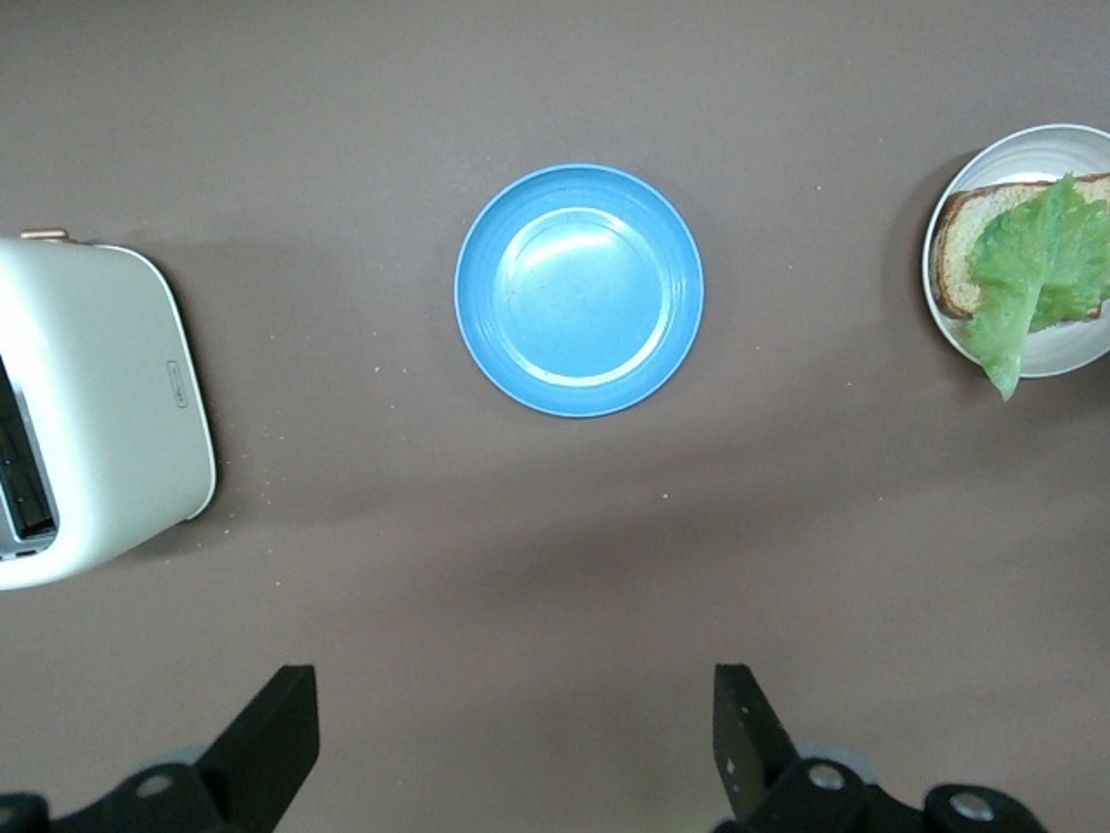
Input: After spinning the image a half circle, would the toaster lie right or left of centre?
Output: right
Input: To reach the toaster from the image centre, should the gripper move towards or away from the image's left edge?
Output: towards
